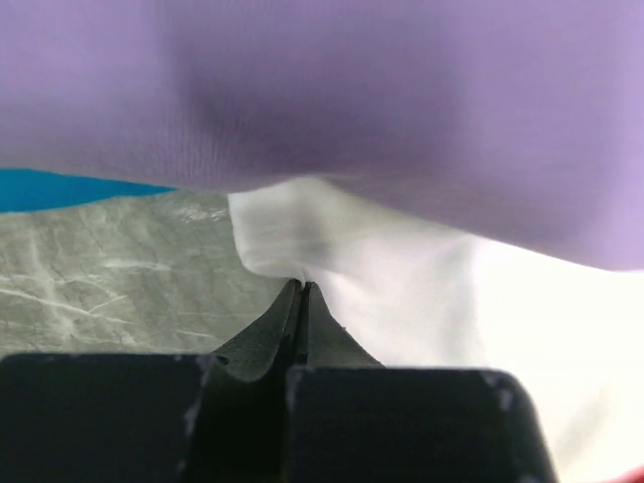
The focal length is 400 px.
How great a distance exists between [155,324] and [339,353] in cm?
12.1

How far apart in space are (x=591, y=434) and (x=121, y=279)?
0.249 meters

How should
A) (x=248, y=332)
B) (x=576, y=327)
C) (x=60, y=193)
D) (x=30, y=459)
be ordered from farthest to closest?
(x=576, y=327) → (x=60, y=193) → (x=248, y=332) → (x=30, y=459)

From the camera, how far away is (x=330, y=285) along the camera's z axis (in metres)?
0.184

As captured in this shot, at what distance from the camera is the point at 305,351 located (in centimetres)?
8.3

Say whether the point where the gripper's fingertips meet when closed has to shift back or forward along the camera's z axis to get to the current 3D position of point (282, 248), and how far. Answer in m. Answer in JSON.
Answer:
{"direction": "forward", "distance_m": 0.026}

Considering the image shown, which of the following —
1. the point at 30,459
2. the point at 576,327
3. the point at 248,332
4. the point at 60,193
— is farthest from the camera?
the point at 576,327

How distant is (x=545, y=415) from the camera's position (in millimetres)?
205

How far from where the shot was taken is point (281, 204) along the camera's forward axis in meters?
0.172

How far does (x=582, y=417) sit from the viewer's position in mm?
205

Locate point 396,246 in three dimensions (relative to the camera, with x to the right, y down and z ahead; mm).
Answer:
(36, 1, 187)

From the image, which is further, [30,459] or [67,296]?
[67,296]

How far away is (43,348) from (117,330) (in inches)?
1.33

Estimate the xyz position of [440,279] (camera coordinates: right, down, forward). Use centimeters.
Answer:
(5.9, 1.7, 19.2)

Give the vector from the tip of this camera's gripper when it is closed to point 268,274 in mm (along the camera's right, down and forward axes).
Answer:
(-17, -5, 24)

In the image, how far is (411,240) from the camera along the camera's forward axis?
0.617 ft

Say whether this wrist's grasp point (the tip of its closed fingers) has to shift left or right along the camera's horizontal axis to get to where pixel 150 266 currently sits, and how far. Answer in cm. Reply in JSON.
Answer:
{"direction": "left", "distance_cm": 6.6}

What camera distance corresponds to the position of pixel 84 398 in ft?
0.104

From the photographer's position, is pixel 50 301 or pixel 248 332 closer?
pixel 248 332

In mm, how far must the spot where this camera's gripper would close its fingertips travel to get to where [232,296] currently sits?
41

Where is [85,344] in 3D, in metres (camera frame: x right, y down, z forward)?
(-0.105, 0.045, 0.174)

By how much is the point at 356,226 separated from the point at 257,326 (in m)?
0.096

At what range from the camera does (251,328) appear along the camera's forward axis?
0.317ft

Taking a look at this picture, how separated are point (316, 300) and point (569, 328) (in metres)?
0.142

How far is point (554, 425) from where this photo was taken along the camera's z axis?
206mm

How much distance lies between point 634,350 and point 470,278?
0.091m

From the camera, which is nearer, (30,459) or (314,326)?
(30,459)
